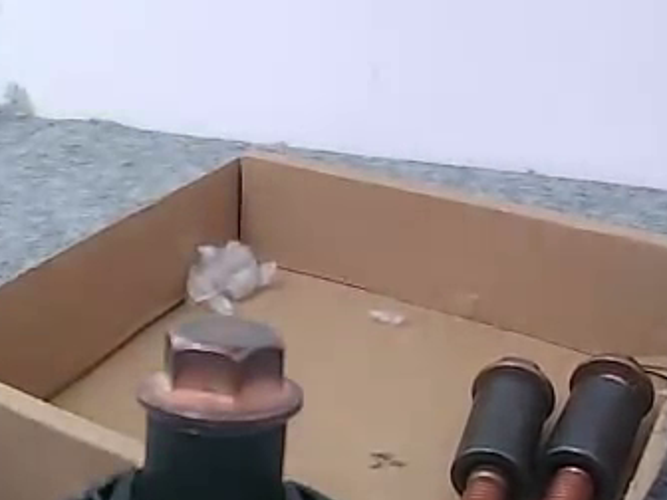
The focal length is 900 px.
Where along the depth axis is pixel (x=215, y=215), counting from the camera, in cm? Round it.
32
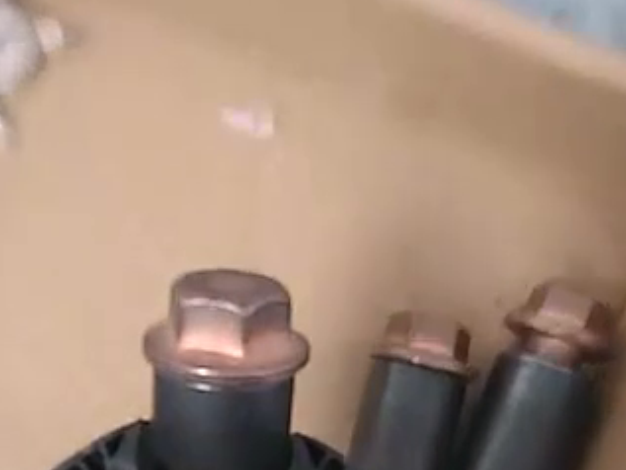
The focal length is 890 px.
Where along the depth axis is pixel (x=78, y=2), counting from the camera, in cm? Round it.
23
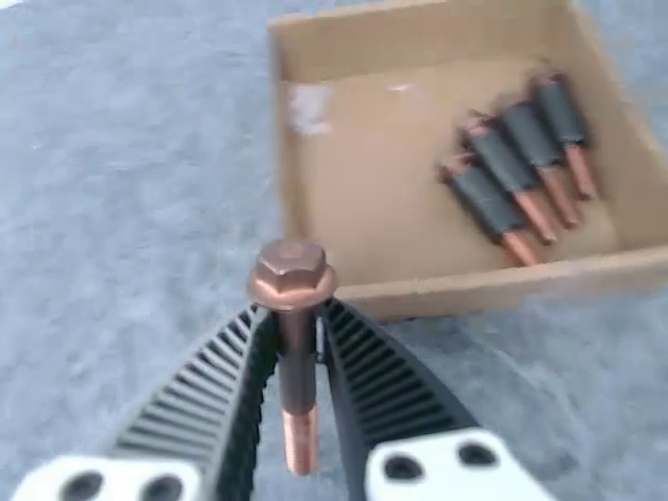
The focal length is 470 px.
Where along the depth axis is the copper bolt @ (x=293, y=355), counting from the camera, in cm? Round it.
12
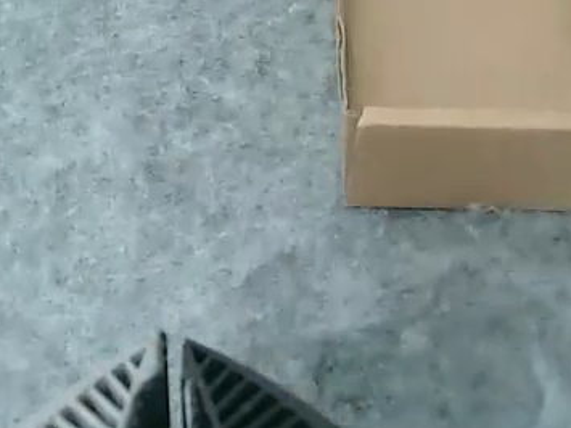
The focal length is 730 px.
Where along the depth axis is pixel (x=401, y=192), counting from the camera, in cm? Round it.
20
